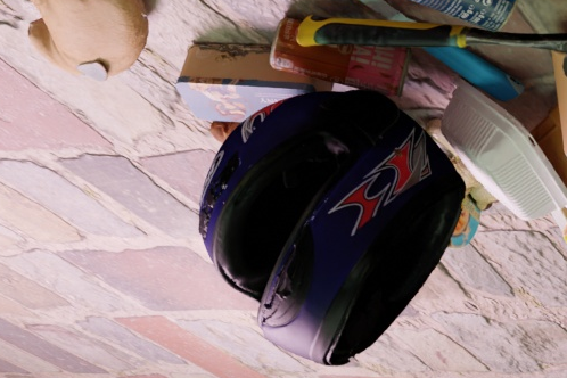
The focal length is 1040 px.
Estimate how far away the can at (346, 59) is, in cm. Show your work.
Opposite edges: (273, 40), (406, 73)
Actual size ≈ 14.8 cm
Apparent size = sqrt((406 - 273)^2 + (73 - 40)^2) = 137 px
Distance = focal length * actual size / apparent size = 1040 * 14.8 / 137 = 112.4 cm
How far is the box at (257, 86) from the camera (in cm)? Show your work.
Opposite edges: (176, 88), (331, 88)
Actual size ≈ 18.0 cm
Apparent size = 331 - 176 = 155 px
Distance = focal length * actual size / apparent size = 1040 * 18.0 / 155 = 120.8 cm
